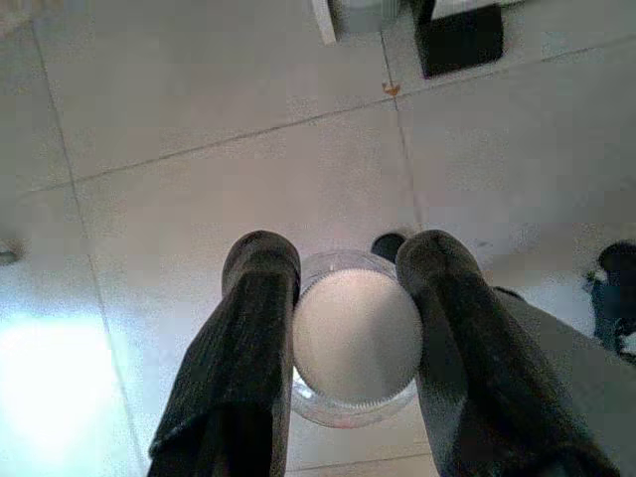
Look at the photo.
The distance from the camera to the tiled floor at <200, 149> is 0.66 m.
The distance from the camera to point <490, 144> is 0.59 m.
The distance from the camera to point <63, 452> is 0.75 m.
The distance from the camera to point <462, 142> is 0.60 m.
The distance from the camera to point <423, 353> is 0.08 m.
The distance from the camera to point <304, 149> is 0.63 m.
